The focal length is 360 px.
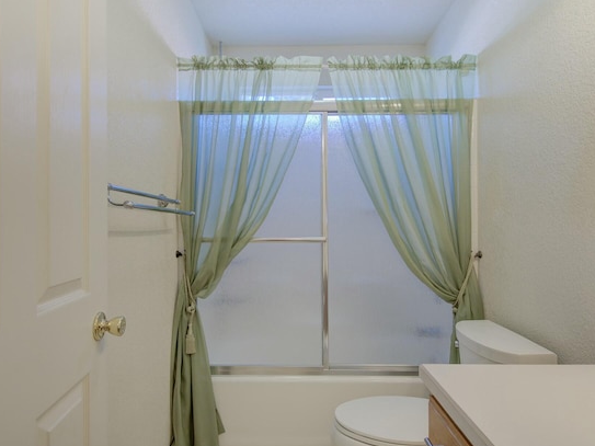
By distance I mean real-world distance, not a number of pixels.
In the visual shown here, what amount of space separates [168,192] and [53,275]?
3.76 feet

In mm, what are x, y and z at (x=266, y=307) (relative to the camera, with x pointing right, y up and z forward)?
(-175, -475, 2006)

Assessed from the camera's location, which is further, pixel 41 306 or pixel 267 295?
pixel 267 295

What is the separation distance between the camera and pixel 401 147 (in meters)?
1.91

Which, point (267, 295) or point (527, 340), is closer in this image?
point (527, 340)

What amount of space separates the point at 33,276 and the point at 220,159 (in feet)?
4.59

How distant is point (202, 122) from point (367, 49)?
147 centimetres

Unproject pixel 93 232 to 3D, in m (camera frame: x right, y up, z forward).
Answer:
(-0.46, -0.02, 0.79)

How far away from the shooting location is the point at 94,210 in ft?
2.59

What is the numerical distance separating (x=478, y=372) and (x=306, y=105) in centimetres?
147

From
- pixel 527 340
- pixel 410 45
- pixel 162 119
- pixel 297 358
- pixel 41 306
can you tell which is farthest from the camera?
pixel 410 45

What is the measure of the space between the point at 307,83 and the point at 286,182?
1.78 ft

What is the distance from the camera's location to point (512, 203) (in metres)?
1.57

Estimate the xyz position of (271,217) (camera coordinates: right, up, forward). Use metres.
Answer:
(-0.15, 0.03, 2.02)

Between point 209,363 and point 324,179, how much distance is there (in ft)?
3.93

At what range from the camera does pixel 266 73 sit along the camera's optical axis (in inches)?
75.5

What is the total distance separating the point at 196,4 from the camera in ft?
6.93

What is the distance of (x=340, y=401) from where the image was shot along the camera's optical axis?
6.21 feet

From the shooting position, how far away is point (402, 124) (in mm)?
1939

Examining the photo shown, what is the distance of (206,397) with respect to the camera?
182 cm

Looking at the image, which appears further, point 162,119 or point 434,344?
point 434,344

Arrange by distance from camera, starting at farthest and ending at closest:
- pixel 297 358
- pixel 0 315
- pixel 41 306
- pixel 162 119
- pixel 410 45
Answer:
pixel 410 45 > pixel 297 358 > pixel 162 119 > pixel 41 306 > pixel 0 315

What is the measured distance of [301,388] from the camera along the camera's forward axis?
6.24 ft
